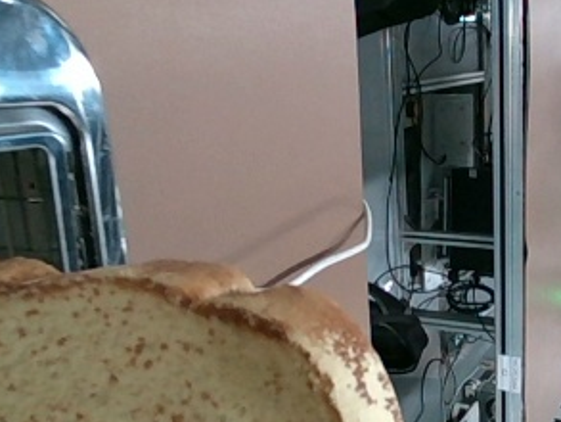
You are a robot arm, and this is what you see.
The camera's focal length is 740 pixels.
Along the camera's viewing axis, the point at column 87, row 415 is 181 millimetres out.
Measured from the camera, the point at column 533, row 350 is 1451 millimetres away.
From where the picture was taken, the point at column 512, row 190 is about 1342 millimetres away.
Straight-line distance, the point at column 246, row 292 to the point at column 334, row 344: 25 millimetres.
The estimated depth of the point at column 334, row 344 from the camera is 149 millimetres.
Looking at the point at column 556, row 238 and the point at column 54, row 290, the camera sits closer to the point at column 54, row 290.
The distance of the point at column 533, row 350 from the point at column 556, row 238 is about 252 millimetres.
